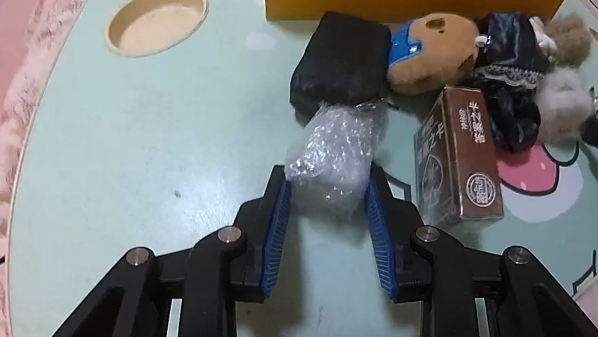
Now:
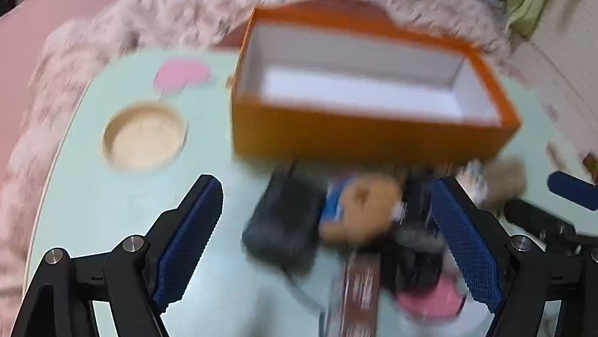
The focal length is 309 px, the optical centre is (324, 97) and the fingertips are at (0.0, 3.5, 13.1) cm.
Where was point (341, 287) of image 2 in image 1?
[432, 140]
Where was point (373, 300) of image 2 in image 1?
[488, 141]
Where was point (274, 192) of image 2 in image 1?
[327, 27]
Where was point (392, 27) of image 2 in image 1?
out of view
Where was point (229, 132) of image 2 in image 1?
out of view
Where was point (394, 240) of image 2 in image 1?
[485, 78]
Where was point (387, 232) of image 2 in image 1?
[473, 71]
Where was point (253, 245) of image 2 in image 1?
[308, 86]
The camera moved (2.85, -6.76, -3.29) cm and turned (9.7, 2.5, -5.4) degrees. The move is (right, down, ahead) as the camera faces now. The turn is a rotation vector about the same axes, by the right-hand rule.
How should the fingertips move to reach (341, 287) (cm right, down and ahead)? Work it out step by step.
In image 1: (432, 140)
Lens distortion: too large to triangulate
Depth ≈ 14.4 cm
Right of the camera ≈ 0.9 cm
Down from the camera ≈ 10.2 cm
From the fingertips = (right, down, depth) - fingertips = (0.9, 10.2, 14.4) - (0.0, 3.5, 13.1) = (0.9, 6.7, 1.3) cm
Would closing now pinch that exact spot? no
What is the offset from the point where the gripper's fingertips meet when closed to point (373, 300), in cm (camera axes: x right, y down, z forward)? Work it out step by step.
In image 1: (488, 141)
Lens distortion: noticeable, but triangulation still works here
Corrected for the turn = (488, 141) rotated by (-9.7, -2.5, 5.4) degrees = (470, 210)
Parallax in x = 470 - 373 = 97 px
Pixels from centre = 470 - 324 = 146 px
Depth = (focal length * move right - pixels from centre * move ahead) / parallax = (309 * 2.85 - 146 * (-3.29)) / 97 = (880.65 - (-480.34)) / 97 = 1360.99 / 97 = 14.0 cm
Right of the camera ≈ 2.7 cm
Down from the camera ≈ 11.0 cm
From the fingertips = (right, down, depth) - fingertips = (2.7, 11.0, 14.0) - (0.0, 3.5, 13.1) = (2.7, 7.5, 0.9) cm
Would closing now pinch that exact spot? no
